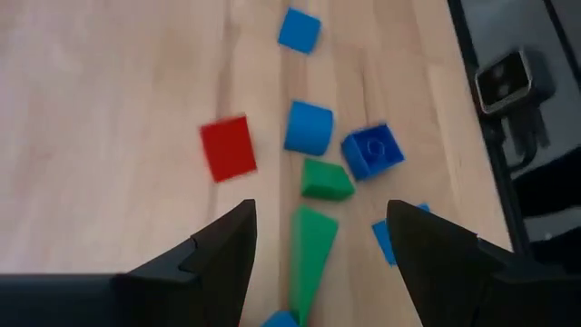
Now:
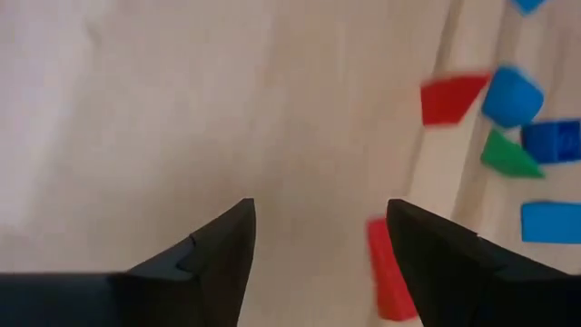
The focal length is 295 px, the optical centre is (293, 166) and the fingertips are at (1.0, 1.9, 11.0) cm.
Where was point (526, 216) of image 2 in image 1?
[378, 238]
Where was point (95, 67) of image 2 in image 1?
out of view
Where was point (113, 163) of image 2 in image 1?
out of view
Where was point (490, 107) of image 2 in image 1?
[292, 142]
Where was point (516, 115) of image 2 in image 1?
[316, 142]
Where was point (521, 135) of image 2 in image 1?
[342, 155]
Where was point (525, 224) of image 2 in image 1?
[380, 247]
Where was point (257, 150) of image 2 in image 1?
out of view
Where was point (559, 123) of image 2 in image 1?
[355, 135]
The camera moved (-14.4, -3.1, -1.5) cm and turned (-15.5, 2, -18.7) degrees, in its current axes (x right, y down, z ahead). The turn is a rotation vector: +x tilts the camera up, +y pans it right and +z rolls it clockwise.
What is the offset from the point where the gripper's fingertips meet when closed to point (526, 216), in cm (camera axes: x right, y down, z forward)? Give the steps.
In image 1: (378, 238)
Lens distortion: small
Without the rotation = (378, 238) rotated by (15.5, -2, 18.7) degrees = (350, 178)
Parallax in x = 350 − 526 = -176 px
Pixels from centre = 350 − 293 = 57 px
Depth = (focal length × move right − pixels from centre × move ahead) / parallax = (295 × (-14.4) − 57 × (-1.5)) / (-176) = (-4248 − (-85.5)) / (-176) = -4162.5 / (-176) = 23.7 cm
Right of the camera ≈ 19.1 cm
Down from the camera ≈ 4.1 cm
Offset = (right, down, depth) − fingertips = (19.1, 4.1, 23.7) − (1.0, 1.9, 11.0) = (18.1, 2.2, 12.7) cm
Between the fingers? no
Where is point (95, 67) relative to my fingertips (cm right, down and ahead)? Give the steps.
In image 1: out of view, so can't triangulate
Estimated depth ≈ 13.6 cm
Right of the camera = (x − centre x) × depth / focal length = (95 − 293) × 13.6 / 295 = -9.1 cm
Down from the camera = (y − centre y) × depth / focal length = (67 − 166) × 13.6 / 295 = -4.6 cm
Offset = (right, down, depth) − fingertips = (-9.1, -4.6, 13.6) − (1.0, 1.9, 11.0) = (-10.1, -6.5, 2.6) cm
Between the fingers? no
